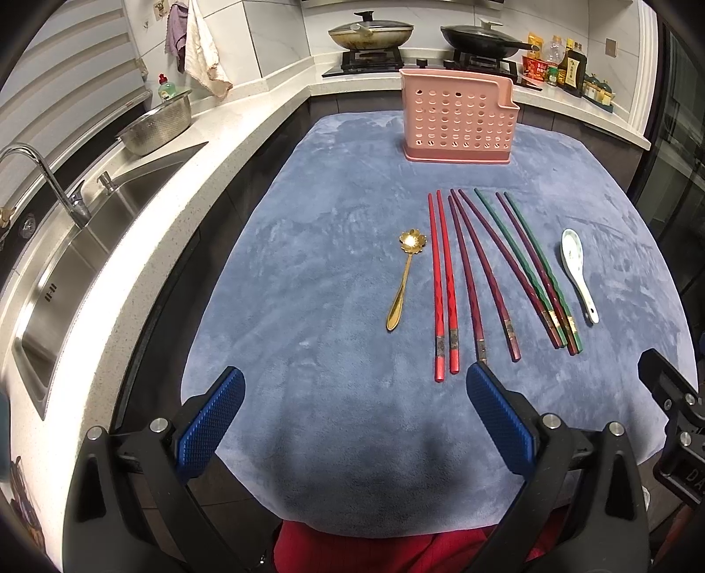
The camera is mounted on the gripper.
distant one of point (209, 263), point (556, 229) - point (209, 263)
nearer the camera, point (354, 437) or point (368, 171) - point (354, 437)
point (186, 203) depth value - 11.8 inches
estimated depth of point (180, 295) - 11.9 inches
